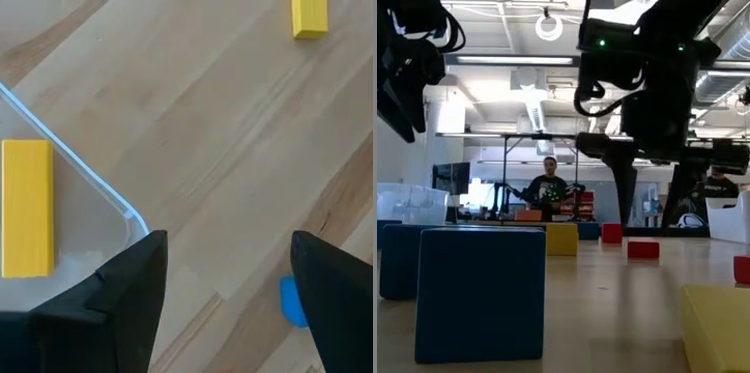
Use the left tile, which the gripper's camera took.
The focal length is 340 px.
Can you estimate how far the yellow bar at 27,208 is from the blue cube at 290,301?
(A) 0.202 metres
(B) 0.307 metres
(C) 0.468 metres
A

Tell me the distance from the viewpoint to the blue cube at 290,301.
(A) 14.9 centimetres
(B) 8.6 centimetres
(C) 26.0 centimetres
C

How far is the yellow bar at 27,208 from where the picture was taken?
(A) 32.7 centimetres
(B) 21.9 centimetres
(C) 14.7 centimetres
B

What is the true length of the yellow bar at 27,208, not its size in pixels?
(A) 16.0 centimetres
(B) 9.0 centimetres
B

